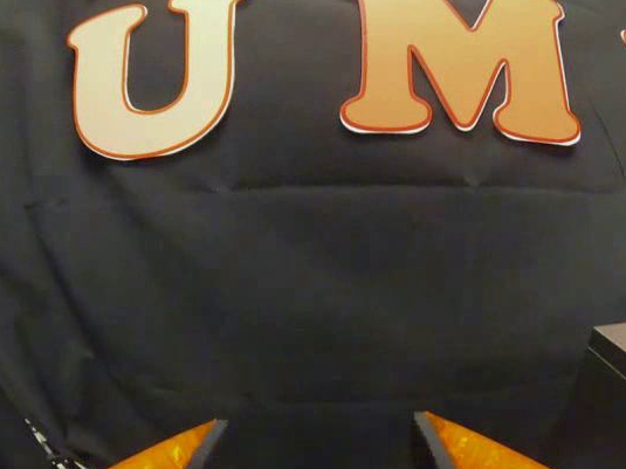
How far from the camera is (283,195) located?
0.495m

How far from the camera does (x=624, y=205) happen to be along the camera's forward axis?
46.8cm

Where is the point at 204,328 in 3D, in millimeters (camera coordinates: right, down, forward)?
(-171, 165, 556)

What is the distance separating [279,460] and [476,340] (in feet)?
1.515

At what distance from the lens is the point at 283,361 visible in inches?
21.90

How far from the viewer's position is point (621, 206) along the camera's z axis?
18.46 inches

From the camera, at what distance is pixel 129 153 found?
0.488m

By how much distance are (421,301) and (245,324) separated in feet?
0.869

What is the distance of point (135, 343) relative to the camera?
22.89 inches

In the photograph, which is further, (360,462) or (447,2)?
(360,462)

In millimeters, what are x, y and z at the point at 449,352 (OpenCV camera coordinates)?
(214, 209, 534)

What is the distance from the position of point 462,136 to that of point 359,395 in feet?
1.582

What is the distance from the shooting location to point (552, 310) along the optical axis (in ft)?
1.671

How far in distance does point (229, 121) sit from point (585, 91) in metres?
0.543

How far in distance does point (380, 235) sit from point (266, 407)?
0.388 metres

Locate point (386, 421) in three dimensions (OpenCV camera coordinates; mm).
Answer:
(128, 371, 570)

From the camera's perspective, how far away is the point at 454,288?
0.511m

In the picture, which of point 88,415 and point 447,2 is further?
point 88,415

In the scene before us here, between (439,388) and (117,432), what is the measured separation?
0.676 m

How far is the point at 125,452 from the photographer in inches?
24.84
